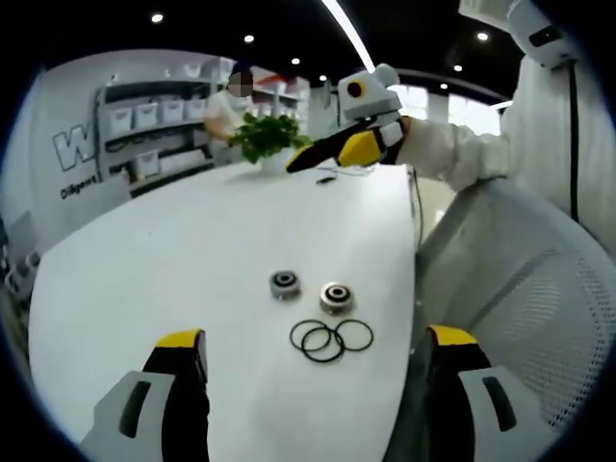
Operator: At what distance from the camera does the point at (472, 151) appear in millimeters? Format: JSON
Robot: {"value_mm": 218}
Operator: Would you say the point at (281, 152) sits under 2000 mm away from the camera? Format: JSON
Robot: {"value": true}
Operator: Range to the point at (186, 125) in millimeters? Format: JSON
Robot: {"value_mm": 1830}
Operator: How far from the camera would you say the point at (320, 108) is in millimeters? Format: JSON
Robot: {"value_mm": 4312}
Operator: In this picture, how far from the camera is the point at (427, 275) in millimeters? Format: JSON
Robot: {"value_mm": 308}
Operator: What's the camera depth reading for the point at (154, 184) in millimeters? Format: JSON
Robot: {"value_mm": 1926}
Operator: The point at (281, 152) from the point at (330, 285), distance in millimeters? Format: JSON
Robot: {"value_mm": 761}
